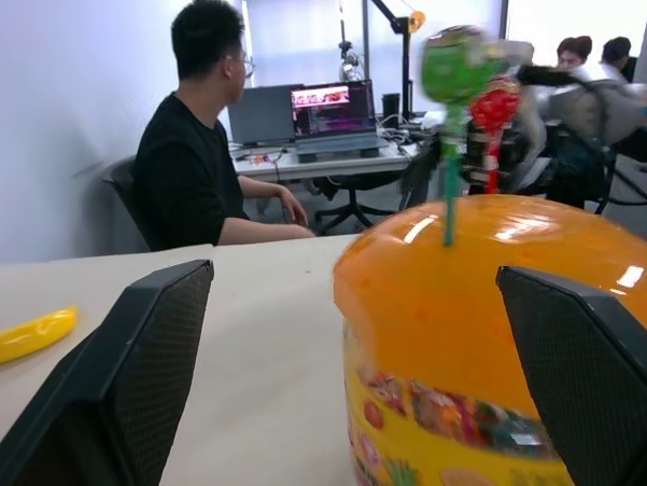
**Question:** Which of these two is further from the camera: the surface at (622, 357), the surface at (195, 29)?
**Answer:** The surface at (195, 29) is the farther one.

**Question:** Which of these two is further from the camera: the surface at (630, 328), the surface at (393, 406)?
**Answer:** The surface at (393, 406) is the farther one.

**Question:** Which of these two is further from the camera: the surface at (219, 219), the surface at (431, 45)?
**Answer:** The surface at (219, 219) is the farther one.

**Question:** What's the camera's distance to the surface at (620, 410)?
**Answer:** About 6.2 cm.

